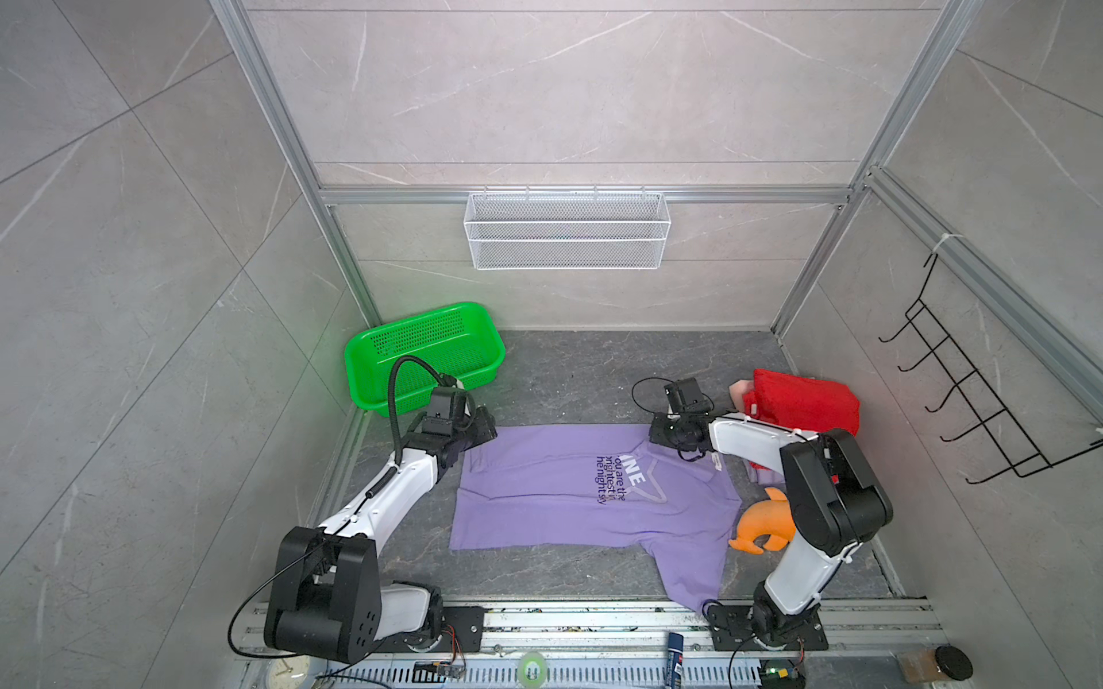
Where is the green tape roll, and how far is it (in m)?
(531, 656), 0.730 m
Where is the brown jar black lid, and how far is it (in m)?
(943, 661), 0.638 m
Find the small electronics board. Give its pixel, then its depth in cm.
(423, 672), 73.6 cm
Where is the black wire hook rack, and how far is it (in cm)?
(1024, 459), 59.8 cm
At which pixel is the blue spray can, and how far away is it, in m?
(675, 642), 0.731 m
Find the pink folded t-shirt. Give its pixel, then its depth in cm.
(737, 389), 107.3 cm
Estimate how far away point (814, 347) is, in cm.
111.7
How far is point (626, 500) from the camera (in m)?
0.90
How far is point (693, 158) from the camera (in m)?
0.89
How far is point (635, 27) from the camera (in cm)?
71.4
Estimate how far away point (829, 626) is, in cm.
77.1
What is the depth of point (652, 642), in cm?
74.2
